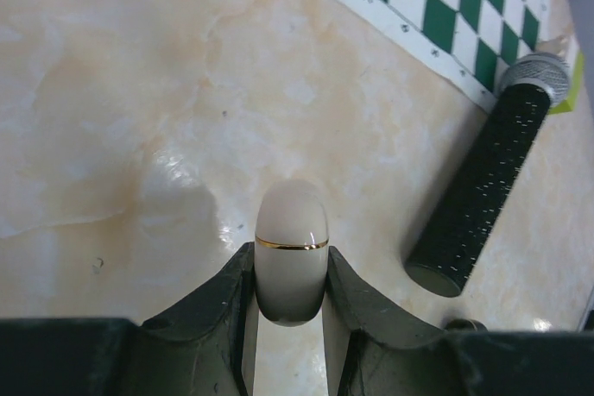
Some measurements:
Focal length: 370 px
1. Does the long black cylinder at pixel 444,254 fit in 9 cm of space side to side? Return a boolean.
True
2. depth check: the cream oval capsule at pixel 292,228 vs the long black cylinder at pixel 444,254, which is farther
long black cylinder
